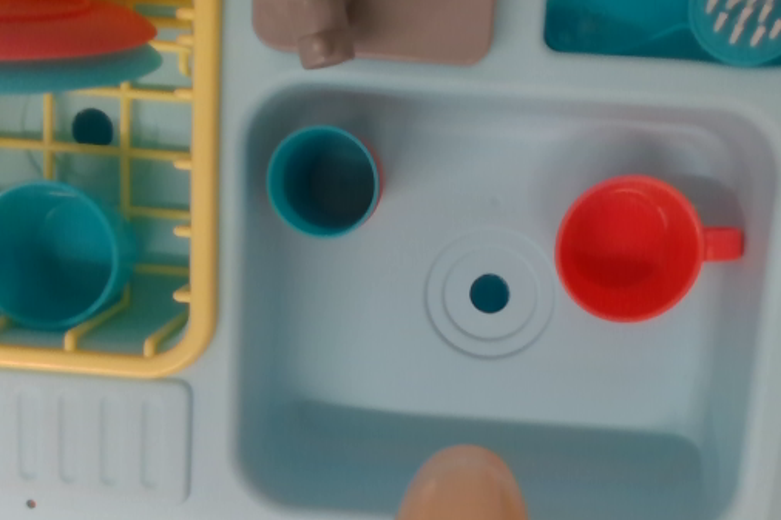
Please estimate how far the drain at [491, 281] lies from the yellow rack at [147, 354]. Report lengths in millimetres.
151
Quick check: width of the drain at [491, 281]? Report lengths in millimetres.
58
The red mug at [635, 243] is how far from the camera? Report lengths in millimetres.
412
